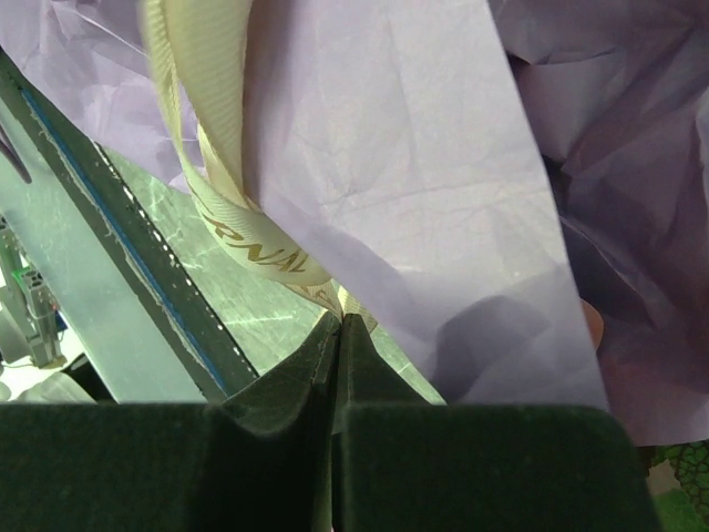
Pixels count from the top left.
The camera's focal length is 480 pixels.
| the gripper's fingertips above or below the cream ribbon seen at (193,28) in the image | below |
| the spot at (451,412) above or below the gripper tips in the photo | below |
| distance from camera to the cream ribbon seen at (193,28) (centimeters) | 7 |
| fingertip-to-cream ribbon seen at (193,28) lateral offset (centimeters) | 2 left |
